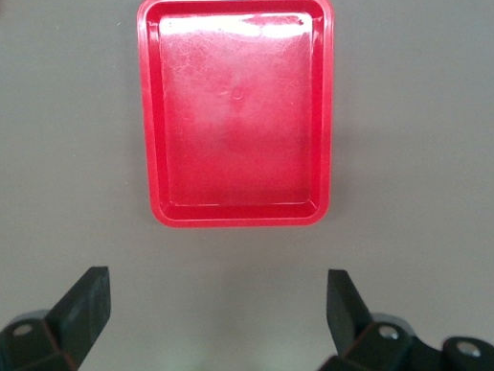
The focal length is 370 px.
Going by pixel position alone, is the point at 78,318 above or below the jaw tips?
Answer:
below
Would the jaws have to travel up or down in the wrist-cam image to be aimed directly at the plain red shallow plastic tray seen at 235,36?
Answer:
up
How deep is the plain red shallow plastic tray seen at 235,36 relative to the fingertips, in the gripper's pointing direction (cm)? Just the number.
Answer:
38.5
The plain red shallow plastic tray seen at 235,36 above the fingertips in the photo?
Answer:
yes
